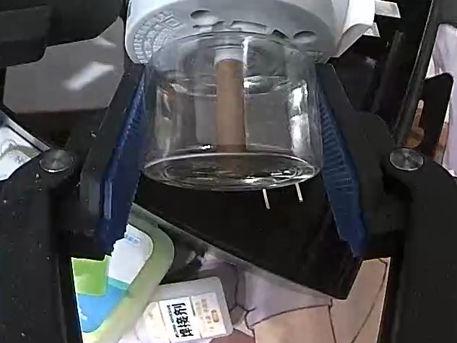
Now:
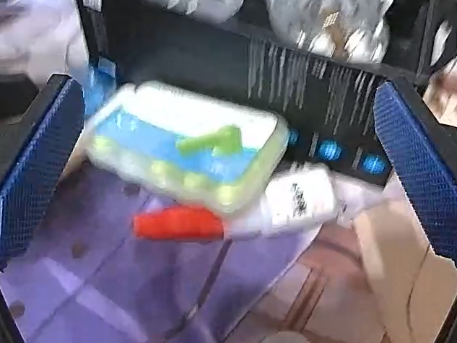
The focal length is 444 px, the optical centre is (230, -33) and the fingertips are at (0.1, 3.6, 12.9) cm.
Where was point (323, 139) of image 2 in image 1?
[221, 247]
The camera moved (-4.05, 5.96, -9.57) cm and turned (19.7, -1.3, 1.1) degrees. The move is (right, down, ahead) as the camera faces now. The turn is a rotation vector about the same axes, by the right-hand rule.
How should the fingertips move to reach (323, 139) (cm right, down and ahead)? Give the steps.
In image 1: (221, 247)
Lens distortion: too large to triangulate
Depth: about 18.3 cm
Right of the camera: about 4.1 cm
Down from the camera: about 7.6 cm
Offset = (right, down, depth) - fingertips = (4.1, 7.6, 18.3) - (0.1, 3.6, 12.9) = (4.0, 4.0, 5.4) cm
Would closing now pinch that exact spot? no
